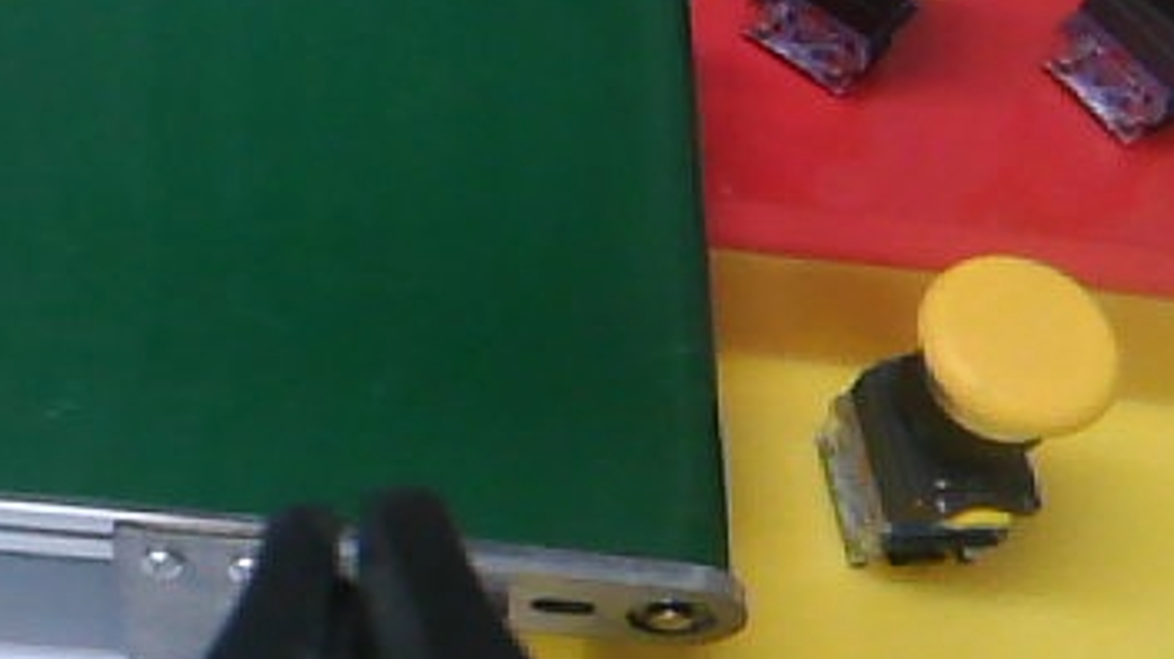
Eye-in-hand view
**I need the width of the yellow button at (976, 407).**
3.6 cm

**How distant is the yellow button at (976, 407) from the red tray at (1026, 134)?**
15.5 cm

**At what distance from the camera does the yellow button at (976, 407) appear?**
30.6 cm

